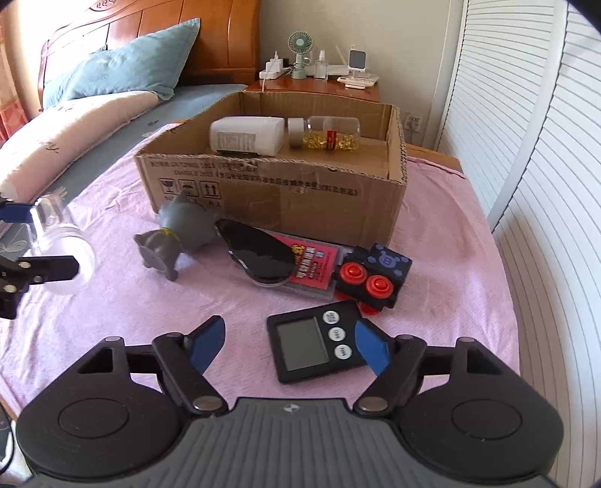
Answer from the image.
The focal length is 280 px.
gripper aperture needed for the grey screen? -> 2.8 centimeters
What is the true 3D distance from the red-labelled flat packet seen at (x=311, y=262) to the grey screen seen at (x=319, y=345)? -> 7.3 centimeters
